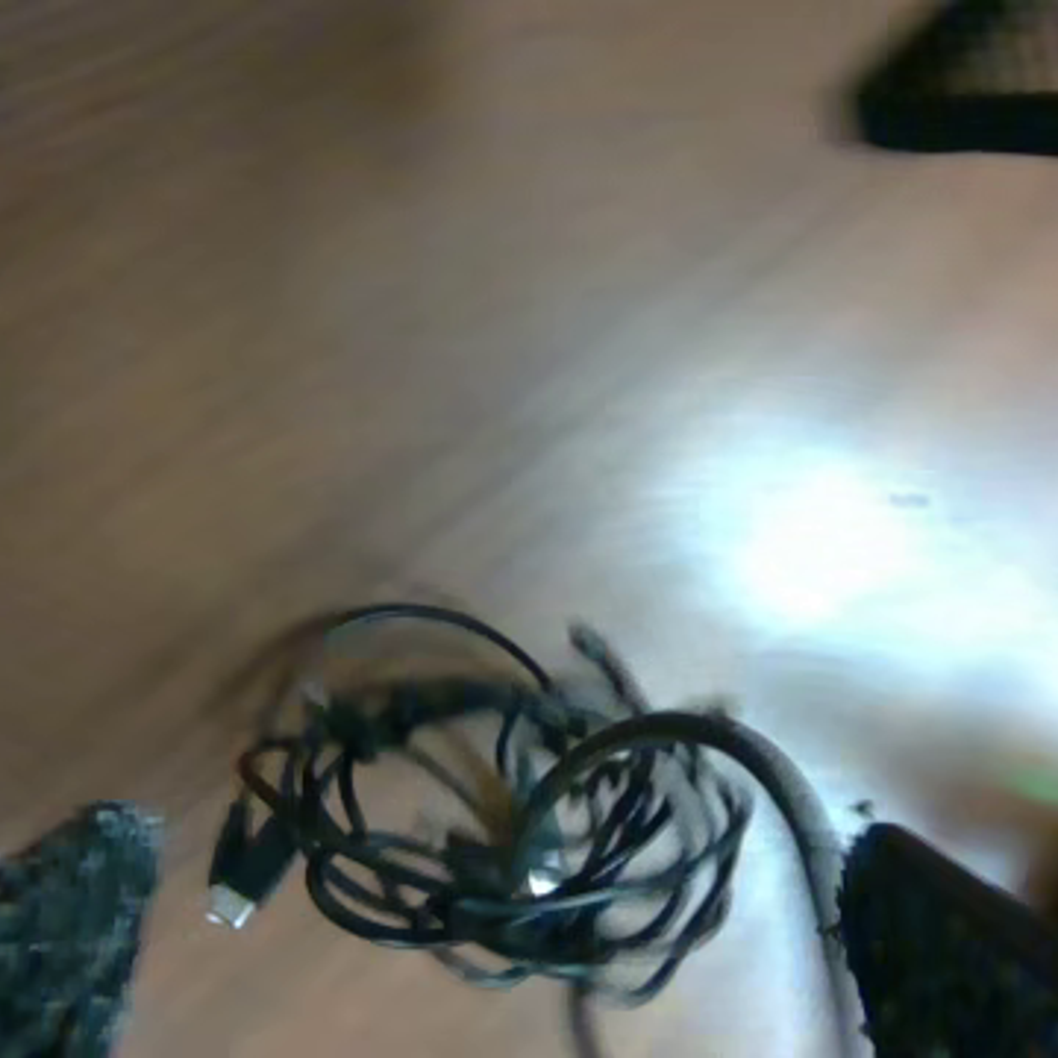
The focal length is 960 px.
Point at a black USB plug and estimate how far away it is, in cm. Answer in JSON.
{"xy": [254, 856], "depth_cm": 27.2}
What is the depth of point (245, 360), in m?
0.27
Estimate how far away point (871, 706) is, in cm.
38.0
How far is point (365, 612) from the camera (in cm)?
28.6
